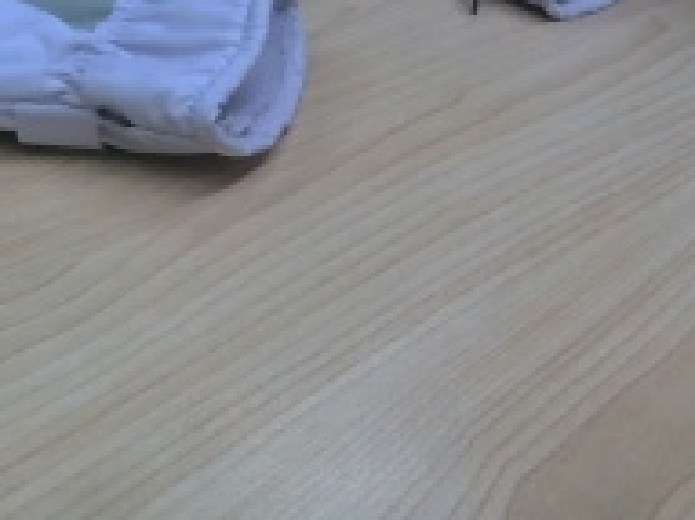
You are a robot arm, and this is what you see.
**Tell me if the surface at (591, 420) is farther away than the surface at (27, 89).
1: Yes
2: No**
2

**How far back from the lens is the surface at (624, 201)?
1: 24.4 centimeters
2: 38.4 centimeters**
1

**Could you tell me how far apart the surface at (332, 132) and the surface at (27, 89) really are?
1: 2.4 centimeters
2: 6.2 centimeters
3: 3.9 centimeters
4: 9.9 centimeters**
4

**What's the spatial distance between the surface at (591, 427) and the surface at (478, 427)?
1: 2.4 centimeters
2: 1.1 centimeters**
1

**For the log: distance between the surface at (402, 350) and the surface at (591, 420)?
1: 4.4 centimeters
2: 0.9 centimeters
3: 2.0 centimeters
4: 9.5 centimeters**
1

